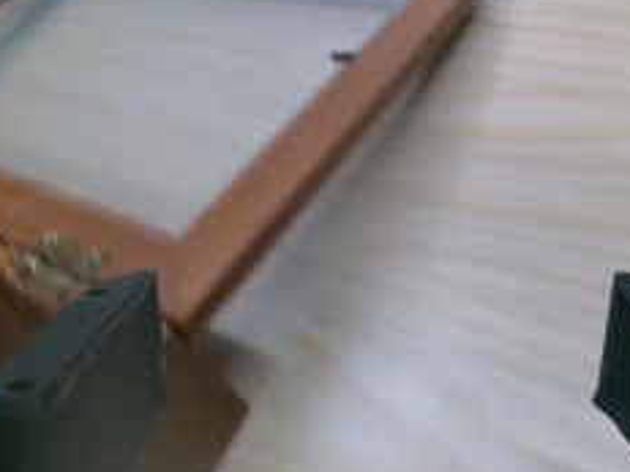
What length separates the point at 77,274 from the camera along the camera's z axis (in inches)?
5.70

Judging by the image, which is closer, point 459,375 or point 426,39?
point 459,375

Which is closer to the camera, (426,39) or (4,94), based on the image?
(426,39)

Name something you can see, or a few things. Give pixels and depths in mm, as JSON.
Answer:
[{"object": "lid", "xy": [148, 88], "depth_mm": 270}]

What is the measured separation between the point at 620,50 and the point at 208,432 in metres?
0.185

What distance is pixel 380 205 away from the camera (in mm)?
196

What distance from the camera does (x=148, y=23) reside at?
303 millimetres

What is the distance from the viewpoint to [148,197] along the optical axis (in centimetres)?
22.8

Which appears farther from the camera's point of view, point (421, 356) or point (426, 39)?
point (426, 39)

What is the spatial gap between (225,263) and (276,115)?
104 mm

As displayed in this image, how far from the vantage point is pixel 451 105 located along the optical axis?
0.213 metres

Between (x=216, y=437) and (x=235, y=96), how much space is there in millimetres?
145

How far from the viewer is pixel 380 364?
0.164m

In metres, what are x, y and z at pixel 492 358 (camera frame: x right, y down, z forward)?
(0.047, 0.033, 0.156)

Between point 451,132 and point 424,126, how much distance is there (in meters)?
0.010

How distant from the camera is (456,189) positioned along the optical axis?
7.54 inches

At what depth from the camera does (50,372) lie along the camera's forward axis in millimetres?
68

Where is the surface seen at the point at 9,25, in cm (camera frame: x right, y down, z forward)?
(-17.2, -11.8, 34.3)
